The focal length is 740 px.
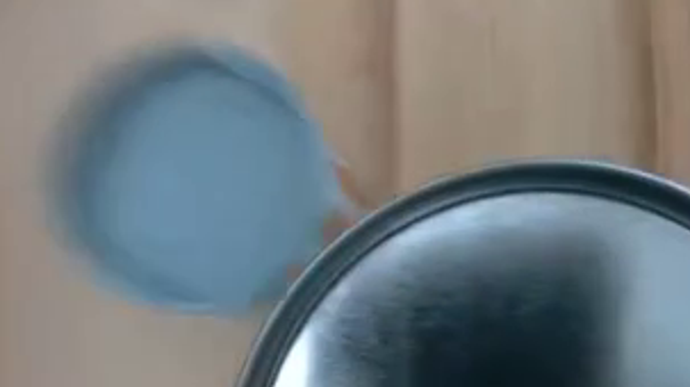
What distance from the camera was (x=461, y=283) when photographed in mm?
75

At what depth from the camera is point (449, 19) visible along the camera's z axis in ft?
0.785

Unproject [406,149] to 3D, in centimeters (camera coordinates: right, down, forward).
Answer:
(2.0, -1.3, 23.3)

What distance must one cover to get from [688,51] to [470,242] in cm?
18.0

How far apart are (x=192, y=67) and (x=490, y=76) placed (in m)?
0.091

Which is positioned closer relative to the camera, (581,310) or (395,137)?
(581,310)

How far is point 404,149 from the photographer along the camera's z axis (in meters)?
0.233

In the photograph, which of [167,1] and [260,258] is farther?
[167,1]

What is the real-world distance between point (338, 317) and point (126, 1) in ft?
0.698

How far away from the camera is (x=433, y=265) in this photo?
0.076m

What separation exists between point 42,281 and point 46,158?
0.129 ft

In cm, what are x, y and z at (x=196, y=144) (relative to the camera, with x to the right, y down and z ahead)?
(-3.5, -1.1, 19.1)

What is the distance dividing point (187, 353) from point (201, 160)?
2.83 inches

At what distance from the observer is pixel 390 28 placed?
0.243 meters

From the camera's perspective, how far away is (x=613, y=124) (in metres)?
0.221

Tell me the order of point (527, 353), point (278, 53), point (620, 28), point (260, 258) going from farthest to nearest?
point (278, 53)
point (620, 28)
point (260, 258)
point (527, 353)

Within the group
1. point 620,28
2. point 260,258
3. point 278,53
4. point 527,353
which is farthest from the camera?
point 278,53

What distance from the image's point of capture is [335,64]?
0.799 ft

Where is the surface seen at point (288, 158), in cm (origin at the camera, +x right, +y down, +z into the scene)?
(-1.3, -0.8, 18.5)

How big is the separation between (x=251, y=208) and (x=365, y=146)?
0.061 metres

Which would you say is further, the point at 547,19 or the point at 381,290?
the point at 547,19

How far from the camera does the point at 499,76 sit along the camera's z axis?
0.232 m

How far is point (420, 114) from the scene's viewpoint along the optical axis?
0.768 ft
